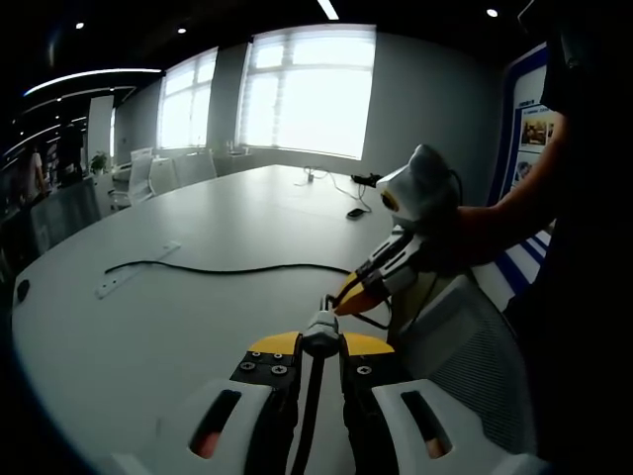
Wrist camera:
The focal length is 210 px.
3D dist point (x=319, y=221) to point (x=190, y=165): 147cm.
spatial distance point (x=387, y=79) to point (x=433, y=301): 226cm.
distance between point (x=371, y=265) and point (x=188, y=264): 45cm.
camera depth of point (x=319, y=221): 80cm.
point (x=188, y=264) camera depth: 45cm.
